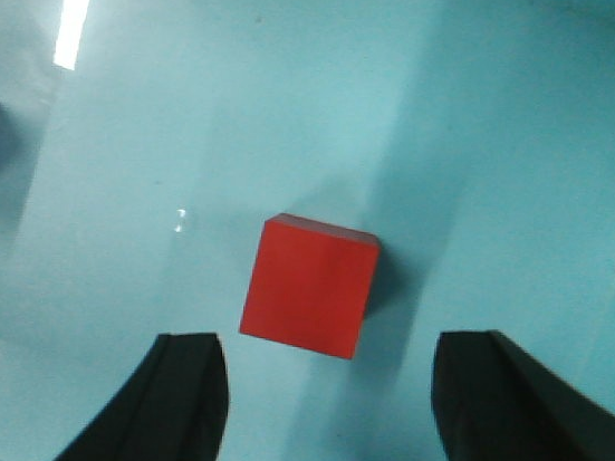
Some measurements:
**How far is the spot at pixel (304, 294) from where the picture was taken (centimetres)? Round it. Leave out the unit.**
17

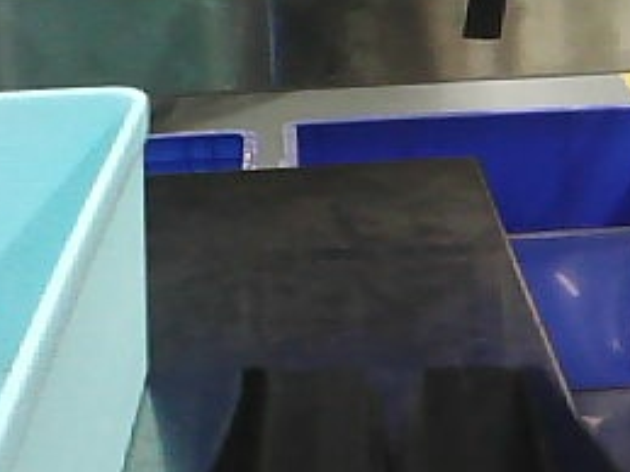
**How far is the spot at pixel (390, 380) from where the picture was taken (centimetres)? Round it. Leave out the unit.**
42

